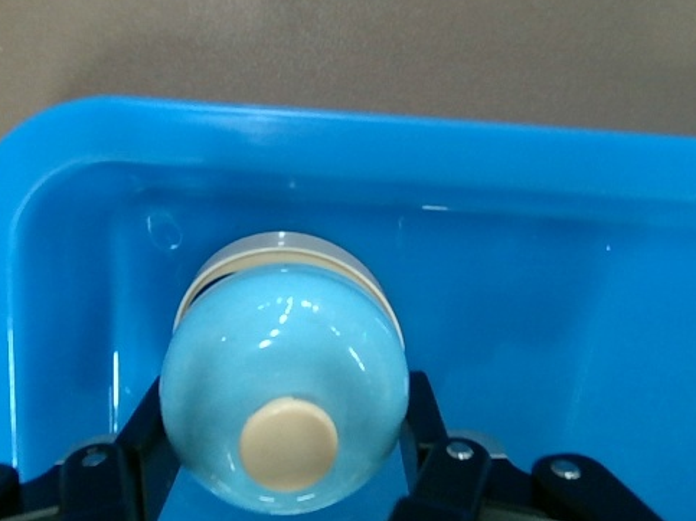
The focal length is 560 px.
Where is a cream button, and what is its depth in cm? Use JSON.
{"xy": [290, 435], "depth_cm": 11.1}
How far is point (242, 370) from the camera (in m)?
0.115
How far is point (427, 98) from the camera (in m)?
0.147
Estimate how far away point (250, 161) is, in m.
0.121
